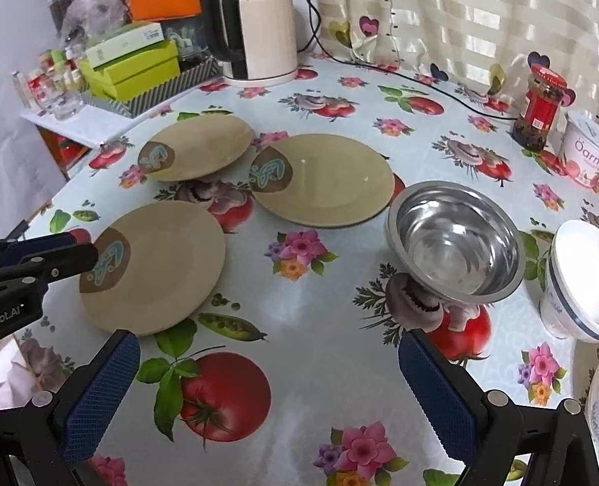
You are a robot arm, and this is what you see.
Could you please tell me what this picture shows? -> It shows a table with a patterned cloth holding three beige plates, a metal bowl and a few other items, with a gripper's jaws at the near edge.
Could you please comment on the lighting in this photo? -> Bright and fairly even
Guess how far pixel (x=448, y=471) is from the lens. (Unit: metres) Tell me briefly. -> Around 0.151 metres.
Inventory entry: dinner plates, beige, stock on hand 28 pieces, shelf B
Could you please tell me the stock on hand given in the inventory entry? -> 28 pieces
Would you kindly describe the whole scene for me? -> Three beige plates and a shiny metal bowl sit on a table covered with a cloth printed with tomatoes, mushrooms and flowers. Behind them are a kettle-like appliance, a red-lidded jar and a light curtain with heart shapes, while white tubs stand on the right. Dark gripper jaws reach in from the bottom, and a side surface on the left holds boxes and small bottles.
